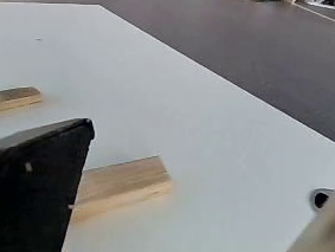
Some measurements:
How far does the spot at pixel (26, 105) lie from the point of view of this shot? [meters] 0.425m
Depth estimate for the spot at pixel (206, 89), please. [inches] 21.2in
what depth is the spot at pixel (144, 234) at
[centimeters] 28.9cm
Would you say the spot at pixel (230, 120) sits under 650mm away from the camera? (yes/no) Yes
